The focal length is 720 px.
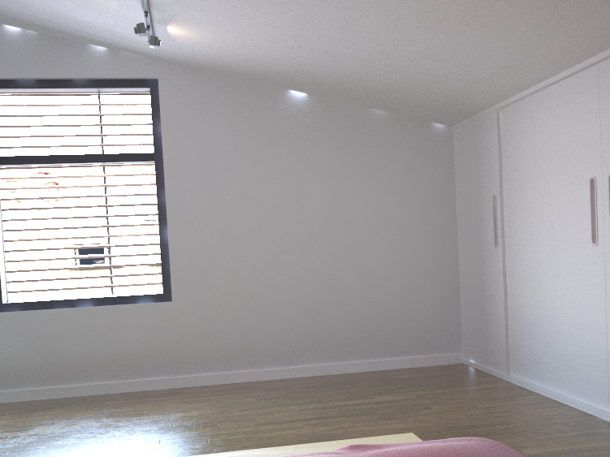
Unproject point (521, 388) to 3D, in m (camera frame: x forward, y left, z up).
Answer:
(4.26, -1.32, -0.97)

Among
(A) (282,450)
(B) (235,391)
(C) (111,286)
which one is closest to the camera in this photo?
(A) (282,450)

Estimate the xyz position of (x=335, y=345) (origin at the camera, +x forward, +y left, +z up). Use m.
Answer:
(5.15, -0.22, -0.84)

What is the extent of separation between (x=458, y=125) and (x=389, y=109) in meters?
0.51

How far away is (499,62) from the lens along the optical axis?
379cm

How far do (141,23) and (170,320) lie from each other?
1.98 m

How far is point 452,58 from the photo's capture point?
12.6 feet

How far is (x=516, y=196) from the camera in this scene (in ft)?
14.3

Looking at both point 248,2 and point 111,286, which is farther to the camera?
point 111,286

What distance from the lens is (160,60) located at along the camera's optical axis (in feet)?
16.5

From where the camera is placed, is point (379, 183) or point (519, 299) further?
point (379, 183)

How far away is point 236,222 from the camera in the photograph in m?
5.07

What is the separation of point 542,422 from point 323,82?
8.43ft

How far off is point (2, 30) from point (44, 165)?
89 cm

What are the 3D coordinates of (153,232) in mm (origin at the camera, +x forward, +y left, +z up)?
(5153, 1066, -33)

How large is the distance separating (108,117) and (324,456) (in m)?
4.06

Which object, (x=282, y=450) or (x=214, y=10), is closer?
(x=282, y=450)

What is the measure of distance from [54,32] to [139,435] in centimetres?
272

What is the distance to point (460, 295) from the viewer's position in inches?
208

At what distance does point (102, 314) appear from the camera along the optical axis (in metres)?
4.91

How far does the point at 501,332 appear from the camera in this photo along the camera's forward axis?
459 cm

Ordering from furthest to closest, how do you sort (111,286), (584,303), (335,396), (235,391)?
(111,286) > (235,391) > (335,396) > (584,303)

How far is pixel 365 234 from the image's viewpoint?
17.1 feet
